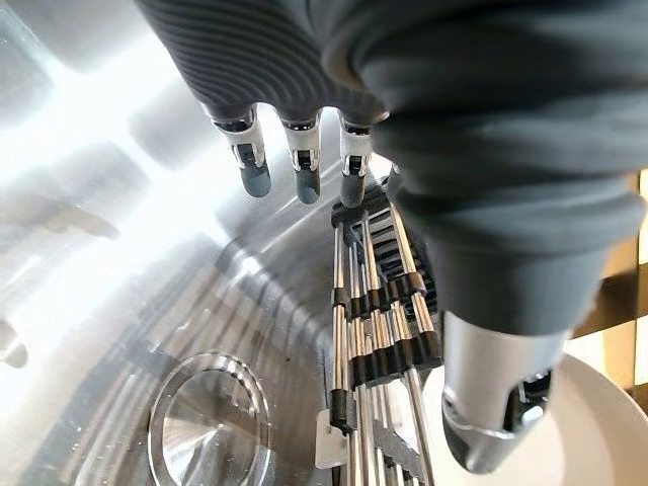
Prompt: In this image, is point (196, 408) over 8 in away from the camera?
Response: Yes.

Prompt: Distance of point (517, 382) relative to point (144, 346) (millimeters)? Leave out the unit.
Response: 297

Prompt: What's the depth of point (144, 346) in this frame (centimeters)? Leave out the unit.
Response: 27.9

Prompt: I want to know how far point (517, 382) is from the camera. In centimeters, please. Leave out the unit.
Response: 7.1

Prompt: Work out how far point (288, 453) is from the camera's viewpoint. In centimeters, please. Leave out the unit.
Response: 34.5

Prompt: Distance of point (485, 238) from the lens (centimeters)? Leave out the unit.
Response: 5.6

